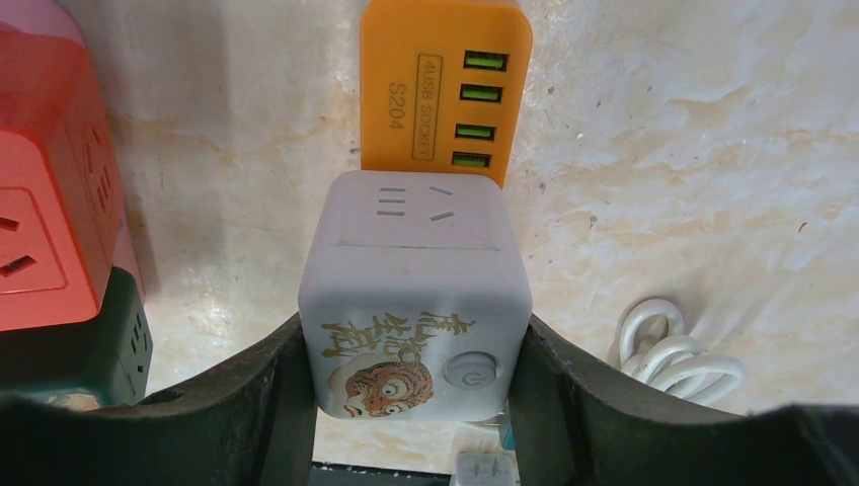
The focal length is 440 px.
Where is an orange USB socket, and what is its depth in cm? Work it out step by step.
Position in the image: (446, 48)
Edges: (361, 93), (522, 93)
Span in the image = 522 − 361 = 161 px
Real span ≈ 4.8 cm
Depth = focal length × real span ÷ span in the image = 440 × 4.8 ÷ 161 = 13.1 cm
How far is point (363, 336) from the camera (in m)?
0.104
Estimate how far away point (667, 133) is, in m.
0.169
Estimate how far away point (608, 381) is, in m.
0.080
